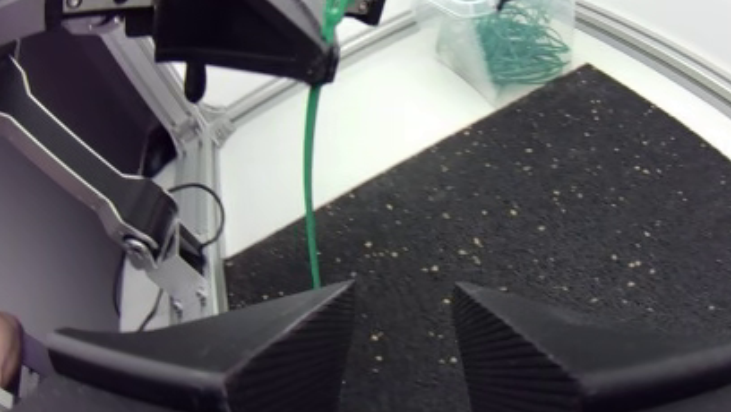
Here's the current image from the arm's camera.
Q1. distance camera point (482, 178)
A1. Its depth is about 44.8 centimeters.

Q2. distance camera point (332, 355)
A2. Its depth is about 8.6 centimeters.

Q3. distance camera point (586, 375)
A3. Its depth is about 3.6 centimeters.

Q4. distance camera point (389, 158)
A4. Its depth is about 54.2 centimeters.

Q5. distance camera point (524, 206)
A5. Its depth is about 40.1 centimeters.

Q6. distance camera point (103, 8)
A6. Its depth is about 11.9 centimeters.

